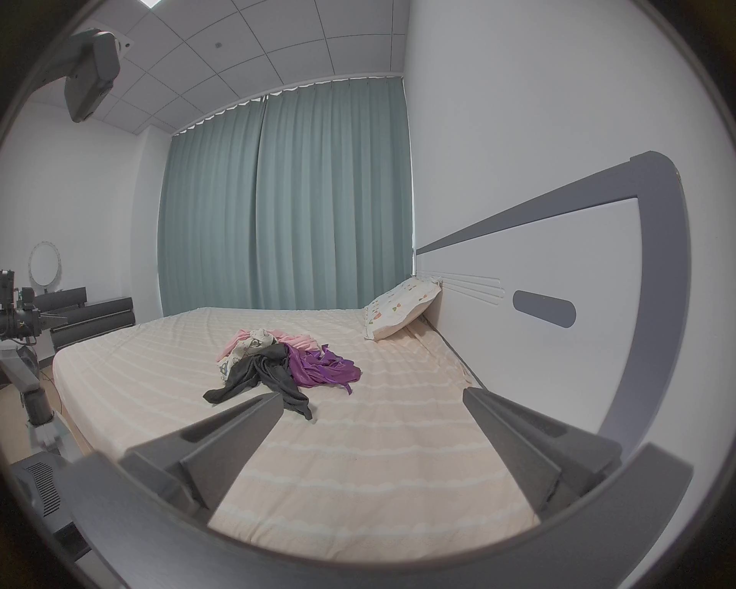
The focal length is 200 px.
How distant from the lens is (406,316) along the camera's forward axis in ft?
2.804

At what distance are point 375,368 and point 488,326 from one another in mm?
373

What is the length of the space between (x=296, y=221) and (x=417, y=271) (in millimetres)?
1252

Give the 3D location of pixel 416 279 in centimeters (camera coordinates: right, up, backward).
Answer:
(31.2, 9.8, -123.2)

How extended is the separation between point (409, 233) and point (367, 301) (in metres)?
0.750

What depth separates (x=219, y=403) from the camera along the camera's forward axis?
1.355 feet

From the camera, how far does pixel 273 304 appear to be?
1936mm

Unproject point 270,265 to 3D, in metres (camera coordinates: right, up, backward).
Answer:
(-0.984, 0.293, -1.878)

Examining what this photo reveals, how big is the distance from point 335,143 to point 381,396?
7.103 ft

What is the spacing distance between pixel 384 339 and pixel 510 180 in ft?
2.444

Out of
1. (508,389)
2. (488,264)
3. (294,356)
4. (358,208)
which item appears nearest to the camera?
(508,389)

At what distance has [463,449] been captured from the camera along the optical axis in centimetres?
29.1

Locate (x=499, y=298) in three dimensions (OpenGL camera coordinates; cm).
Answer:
(30.3, -0.7, -40.6)

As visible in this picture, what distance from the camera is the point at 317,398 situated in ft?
1.570

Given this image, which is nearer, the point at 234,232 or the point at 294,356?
the point at 294,356

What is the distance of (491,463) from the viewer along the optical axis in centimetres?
24.6

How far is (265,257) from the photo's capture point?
186.9 cm

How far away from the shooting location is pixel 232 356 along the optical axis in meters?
0.569

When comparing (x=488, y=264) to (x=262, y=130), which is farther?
(x=262, y=130)

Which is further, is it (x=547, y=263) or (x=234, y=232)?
(x=234, y=232)

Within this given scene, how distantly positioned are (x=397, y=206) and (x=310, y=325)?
1.327m

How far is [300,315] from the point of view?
54.35 inches

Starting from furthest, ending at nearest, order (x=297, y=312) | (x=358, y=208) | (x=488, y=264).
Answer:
1. (x=358, y=208)
2. (x=297, y=312)
3. (x=488, y=264)
